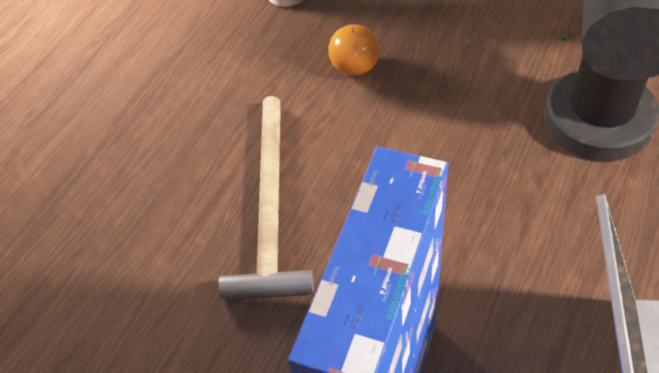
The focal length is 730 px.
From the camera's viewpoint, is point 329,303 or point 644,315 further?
point 644,315

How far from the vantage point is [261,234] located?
2.957ft

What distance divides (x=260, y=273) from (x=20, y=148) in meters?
0.436

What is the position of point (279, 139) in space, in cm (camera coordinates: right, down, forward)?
(-6.9, -6.4, 100.3)

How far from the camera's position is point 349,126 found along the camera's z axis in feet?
3.365

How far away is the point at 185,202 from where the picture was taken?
97.0 centimetres

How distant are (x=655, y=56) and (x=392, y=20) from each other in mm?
443

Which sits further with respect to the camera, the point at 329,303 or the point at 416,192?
the point at 416,192

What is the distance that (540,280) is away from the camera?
2.819 feet

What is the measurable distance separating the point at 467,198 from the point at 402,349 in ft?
1.234

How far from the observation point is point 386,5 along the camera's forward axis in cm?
117.2

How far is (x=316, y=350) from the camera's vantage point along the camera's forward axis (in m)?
0.504

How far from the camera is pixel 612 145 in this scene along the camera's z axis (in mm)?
926

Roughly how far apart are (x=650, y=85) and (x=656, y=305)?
1.165 ft

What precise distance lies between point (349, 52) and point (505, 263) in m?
0.371

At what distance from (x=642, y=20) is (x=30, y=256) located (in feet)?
2.563

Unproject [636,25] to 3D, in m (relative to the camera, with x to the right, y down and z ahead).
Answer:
(0.330, -0.173, 0.784)

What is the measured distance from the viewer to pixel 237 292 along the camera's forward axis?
860mm

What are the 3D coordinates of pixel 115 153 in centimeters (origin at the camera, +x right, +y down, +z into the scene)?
(-30.2, -4.7, 103.1)

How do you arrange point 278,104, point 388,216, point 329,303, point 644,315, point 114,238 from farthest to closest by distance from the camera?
point 278,104, point 114,238, point 644,315, point 388,216, point 329,303

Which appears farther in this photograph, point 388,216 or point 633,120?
point 633,120

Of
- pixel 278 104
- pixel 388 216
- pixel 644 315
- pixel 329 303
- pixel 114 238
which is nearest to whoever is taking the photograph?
pixel 329 303

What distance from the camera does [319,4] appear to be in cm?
118.7
